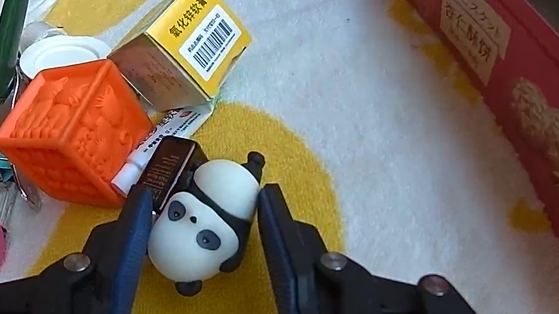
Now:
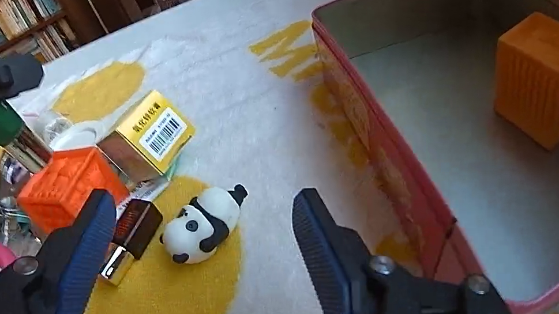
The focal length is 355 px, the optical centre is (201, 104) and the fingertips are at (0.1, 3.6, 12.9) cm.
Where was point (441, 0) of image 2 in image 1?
out of view
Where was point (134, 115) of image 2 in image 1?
[169, 15]
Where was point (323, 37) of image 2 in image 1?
out of view
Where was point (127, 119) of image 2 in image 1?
[158, 20]
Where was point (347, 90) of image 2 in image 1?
[464, 3]
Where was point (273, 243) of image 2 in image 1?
[384, 207]
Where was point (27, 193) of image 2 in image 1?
[8, 131]
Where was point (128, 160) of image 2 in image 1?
[156, 79]
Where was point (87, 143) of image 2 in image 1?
[92, 58]
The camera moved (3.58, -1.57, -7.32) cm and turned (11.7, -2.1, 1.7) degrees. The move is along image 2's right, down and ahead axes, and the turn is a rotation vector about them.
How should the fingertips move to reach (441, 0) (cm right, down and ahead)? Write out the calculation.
Match in image 1: out of view, so can't triangulate
Depth by eye ~ 24.1 cm
Right of the camera ~ 20.4 cm
Down from the camera ~ -8.9 cm
Offset = (right, down, depth) - fingertips = (20.4, -8.9, 24.1) - (0.1, 3.6, 12.9) = (20.3, -12.5, 11.2) cm
Between the fingers? no
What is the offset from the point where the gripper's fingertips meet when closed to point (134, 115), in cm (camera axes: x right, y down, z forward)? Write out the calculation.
Match in image 1: (169, 15)
Lens distortion: small
Without the rotation = (169, 15) rotated by (-11.7, 2.1, -1.7) degrees = (181, 90)
Shift in x = 181 - 134 = 47 px
Pixels from centre = 181 - 201 = -20 px
Depth = (focal length * move right - pixels from centre * move ahead) / shift = (355 * 3.58 - (-20) * (-7.32)) / 47 = (1270.9 - 146.4) / 47 = 1124.5 / 47 = 23.9 cm
Right of the camera = (x - centre x) * depth / focal length = (134 - 201) * 23.9 / 355 = -4.5 cm
Down from the camera = (y - centre y) * depth / focal length = (115 - 104) * 23.9 / 355 = 0.7 cm
Offset = (right, down, depth) - fingertips = (-4.5, 0.7, 23.9) - (0.1, 3.6, 12.9) = (-4.6, -2.9, 11.0) cm
Between the fingers? no
